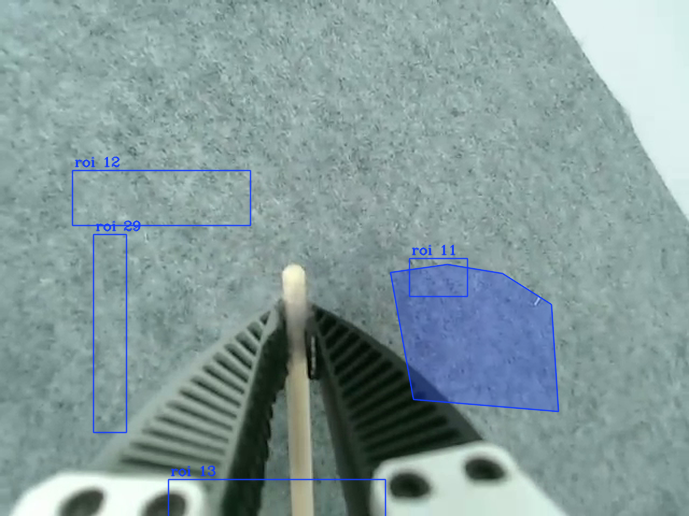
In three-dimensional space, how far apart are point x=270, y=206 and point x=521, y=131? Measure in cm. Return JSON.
{"answer_cm": 15.2}
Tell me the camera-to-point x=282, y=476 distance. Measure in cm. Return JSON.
{"answer_cm": 16.5}
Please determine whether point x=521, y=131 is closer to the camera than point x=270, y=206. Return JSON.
{"answer": false}
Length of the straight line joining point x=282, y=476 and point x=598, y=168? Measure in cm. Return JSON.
{"answer_cm": 24.2}
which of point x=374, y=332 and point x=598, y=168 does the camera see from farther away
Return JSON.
{"answer": "point x=598, y=168"}
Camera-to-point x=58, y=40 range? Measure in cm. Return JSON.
{"answer_cm": 16.4}
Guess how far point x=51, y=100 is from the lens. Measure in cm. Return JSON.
{"answer_cm": 15.9}
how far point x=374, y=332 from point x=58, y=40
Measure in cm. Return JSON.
{"answer_cm": 15.3}
